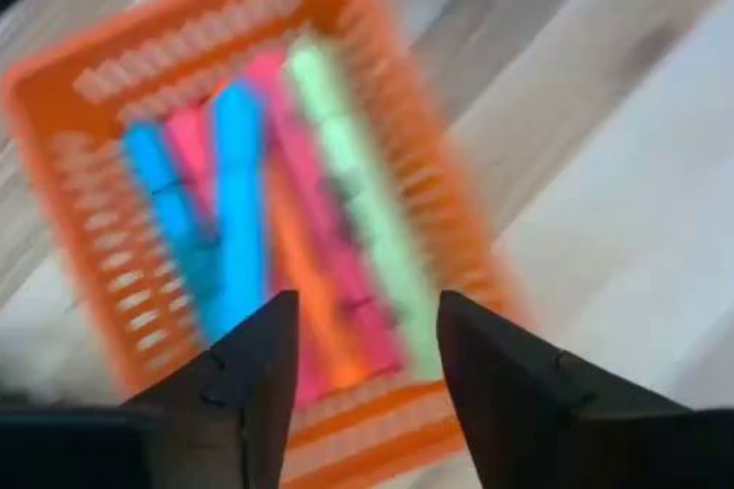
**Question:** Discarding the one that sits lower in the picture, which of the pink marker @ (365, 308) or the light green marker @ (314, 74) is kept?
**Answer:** The light green marker

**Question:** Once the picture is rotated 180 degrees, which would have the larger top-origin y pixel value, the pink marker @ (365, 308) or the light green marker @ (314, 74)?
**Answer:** The light green marker

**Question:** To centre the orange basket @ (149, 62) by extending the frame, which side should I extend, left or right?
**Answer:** Left

